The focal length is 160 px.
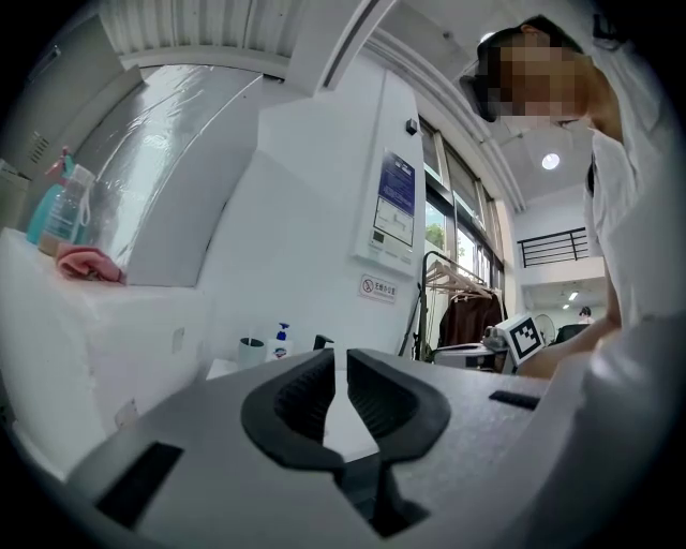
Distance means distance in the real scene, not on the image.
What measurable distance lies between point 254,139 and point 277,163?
15.2cm

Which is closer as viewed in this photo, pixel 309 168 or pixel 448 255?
pixel 309 168

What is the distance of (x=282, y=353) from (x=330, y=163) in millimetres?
929

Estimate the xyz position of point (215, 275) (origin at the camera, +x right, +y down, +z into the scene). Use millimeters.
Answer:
(-467, 11, 522)

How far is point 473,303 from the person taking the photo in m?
1.136

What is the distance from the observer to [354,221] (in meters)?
0.818

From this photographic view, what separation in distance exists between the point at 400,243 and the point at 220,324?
952 millimetres

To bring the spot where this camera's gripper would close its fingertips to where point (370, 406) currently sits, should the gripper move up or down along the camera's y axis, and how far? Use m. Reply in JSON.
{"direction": "down", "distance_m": 0.019}

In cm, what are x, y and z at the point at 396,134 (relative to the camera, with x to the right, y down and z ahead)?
(46.9, -116.1, 108.1)

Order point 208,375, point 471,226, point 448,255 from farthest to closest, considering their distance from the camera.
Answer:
point 471,226 > point 448,255 > point 208,375

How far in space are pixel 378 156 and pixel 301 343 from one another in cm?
119.5

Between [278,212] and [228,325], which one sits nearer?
[228,325]

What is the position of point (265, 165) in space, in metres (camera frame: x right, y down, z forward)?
(-0.348, -0.496, 0.634)

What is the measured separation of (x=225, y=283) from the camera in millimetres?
536

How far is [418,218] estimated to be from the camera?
3.318 feet

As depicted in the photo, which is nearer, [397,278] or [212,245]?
[212,245]

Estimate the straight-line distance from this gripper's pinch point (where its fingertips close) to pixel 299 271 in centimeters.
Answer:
59.2

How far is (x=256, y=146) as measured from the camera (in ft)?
1.952

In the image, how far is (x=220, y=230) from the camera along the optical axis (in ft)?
1.768

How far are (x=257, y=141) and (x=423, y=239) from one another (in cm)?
110.8

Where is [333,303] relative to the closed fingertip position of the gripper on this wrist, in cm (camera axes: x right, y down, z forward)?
(-3.7, 9.2, 61.8)

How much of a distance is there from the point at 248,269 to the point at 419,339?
906mm

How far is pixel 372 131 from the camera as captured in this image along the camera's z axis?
0.983 m

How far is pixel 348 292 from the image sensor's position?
0.767 metres

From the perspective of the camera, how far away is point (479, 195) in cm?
303.8

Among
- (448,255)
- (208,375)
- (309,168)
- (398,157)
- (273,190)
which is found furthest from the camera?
(448,255)

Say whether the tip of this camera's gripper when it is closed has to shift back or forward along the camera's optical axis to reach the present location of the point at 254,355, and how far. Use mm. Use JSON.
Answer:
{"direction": "forward", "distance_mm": 323}
